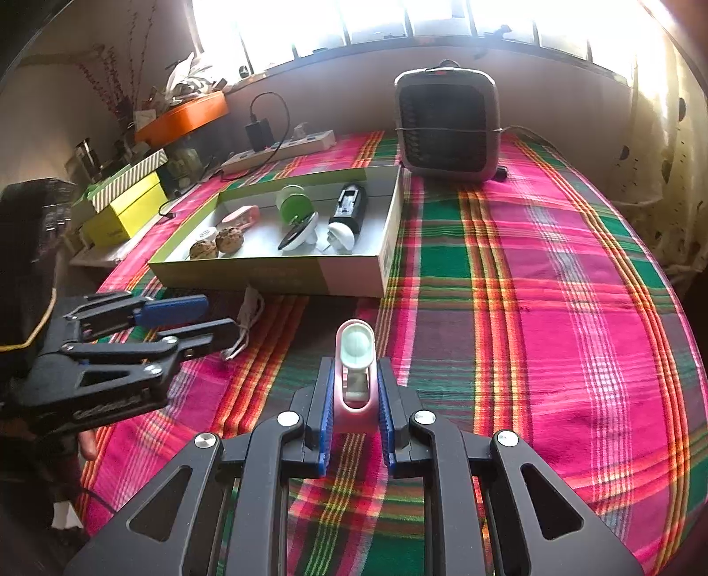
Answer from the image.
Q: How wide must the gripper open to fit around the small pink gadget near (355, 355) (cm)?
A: 1.7
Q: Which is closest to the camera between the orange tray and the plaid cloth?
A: plaid cloth
